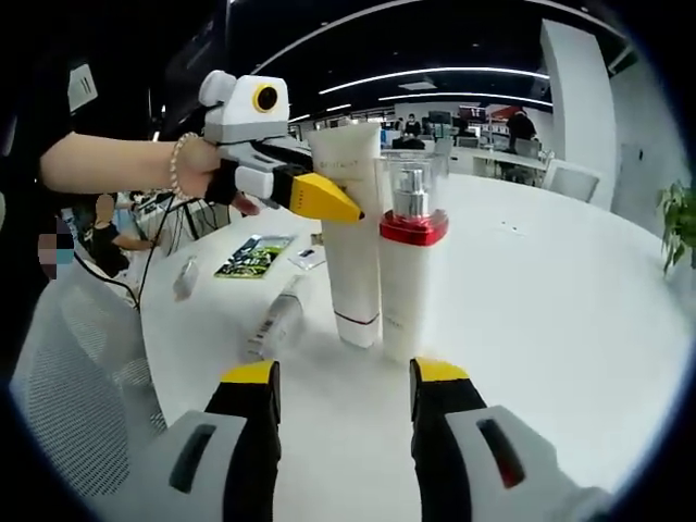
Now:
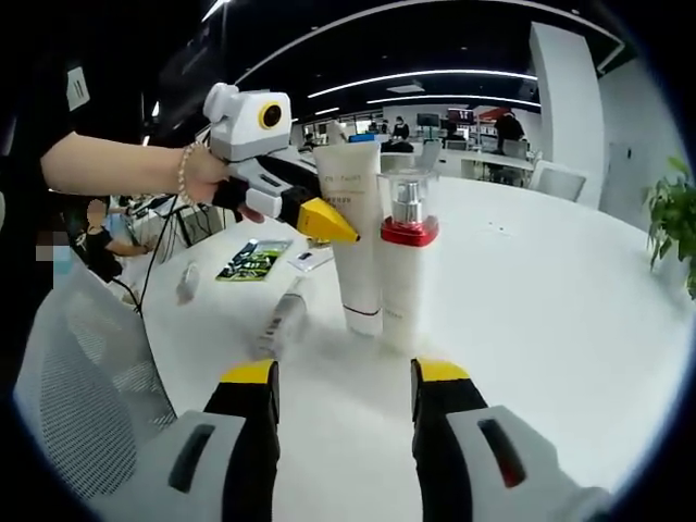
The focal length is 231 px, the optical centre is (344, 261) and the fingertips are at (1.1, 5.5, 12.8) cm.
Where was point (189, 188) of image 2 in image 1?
[182, 179]
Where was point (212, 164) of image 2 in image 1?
[204, 151]
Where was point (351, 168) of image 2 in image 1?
[348, 152]
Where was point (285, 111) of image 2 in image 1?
[281, 94]
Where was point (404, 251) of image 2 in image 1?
[406, 250]
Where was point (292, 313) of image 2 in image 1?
[287, 314]
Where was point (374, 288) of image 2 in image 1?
[371, 293]
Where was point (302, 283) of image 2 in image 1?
[300, 282]
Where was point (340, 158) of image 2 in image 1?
[337, 142]
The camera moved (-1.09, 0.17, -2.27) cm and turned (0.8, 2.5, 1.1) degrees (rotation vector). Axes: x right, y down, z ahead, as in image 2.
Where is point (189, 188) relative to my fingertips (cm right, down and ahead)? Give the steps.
Same point in image 1: (182, 179)
Lens distortion: too large to triangulate
Depth ~ 20.2 cm
Right of the camera ~ -17.0 cm
Down from the camera ~ -8.0 cm
Offset = (right, down, depth) - fingertips = (-17.0, -8.0, 20.2) - (1.1, 5.5, 12.8) = (-18.1, -13.5, 7.4) cm
Between the fingers? no
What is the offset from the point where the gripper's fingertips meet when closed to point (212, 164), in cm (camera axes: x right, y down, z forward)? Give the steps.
Same point in image 1: (204, 151)
Lens distortion: too large to triangulate
Depth ~ 19.1 cm
Right of the camera ~ -13.4 cm
Down from the camera ~ -9.9 cm
Offset = (right, down, depth) - fingertips = (-13.4, -9.9, 19.1) - (1.1, 5.5, 12.8) = (-14.5, -15.4, 6.3) cm
Between the fingers? no
